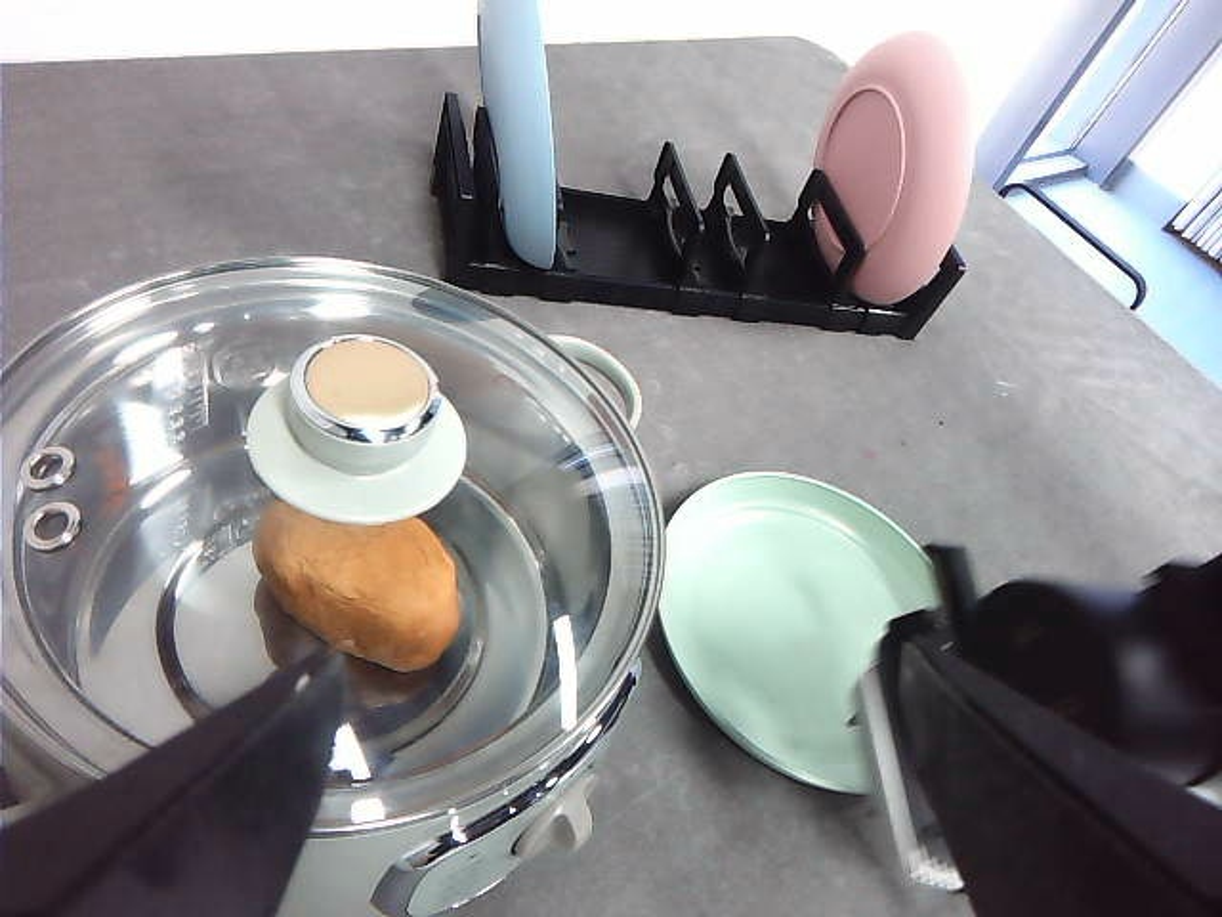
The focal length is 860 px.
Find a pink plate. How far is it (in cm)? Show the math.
Position in the image: (888, 161)
Opposite edges: (893, 37), (893, 302)
Apparent span = 302 - 37 = 265 px
Real span ≈ 19.5 cm
Distance from the camera = focal length × real span / apparent span = 860 × 19.5 / 265 = 63.3 cm
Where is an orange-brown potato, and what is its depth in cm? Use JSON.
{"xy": [361, 583], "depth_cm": 34.2}
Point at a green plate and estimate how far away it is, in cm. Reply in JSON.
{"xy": [795, 612], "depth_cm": 53.2}
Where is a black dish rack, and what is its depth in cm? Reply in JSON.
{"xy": [667, 247], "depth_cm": 70.5}
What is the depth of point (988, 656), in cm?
31.2
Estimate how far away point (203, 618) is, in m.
0.381
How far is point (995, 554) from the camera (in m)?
0.622
